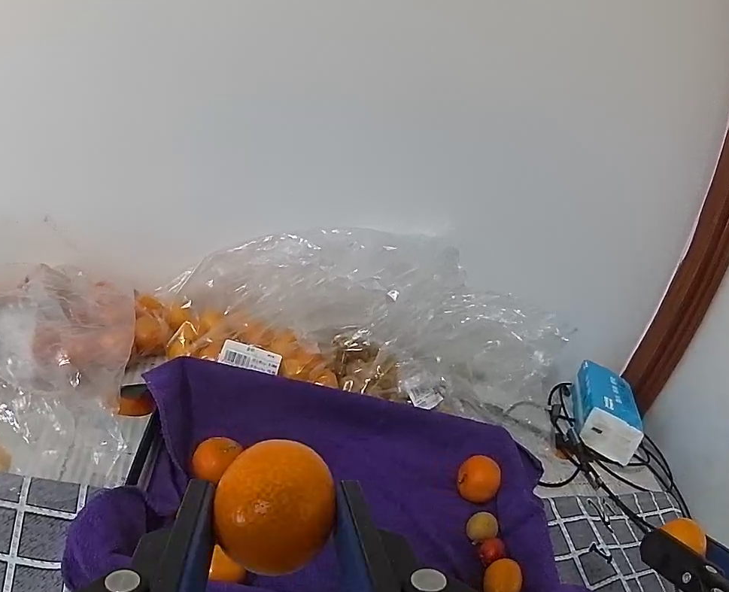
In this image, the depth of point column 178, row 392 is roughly 341 mm.
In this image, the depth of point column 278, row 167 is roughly 450 mm.
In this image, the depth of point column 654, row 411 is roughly 658 mm.
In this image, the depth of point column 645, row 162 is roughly 537 mm.
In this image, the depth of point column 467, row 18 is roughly 418 mm.
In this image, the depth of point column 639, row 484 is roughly 503 mm.
